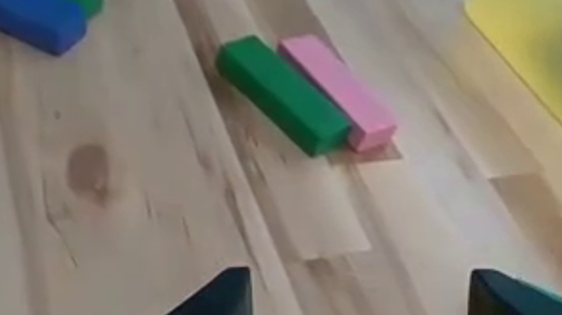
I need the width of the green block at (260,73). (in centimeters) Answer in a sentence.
The physical width of the green block at (260,73) comes out to 2.6 cm.
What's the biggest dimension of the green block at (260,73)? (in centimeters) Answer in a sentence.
Lengthwise, the green block at (260,73) comes in at around 7.7 cm.
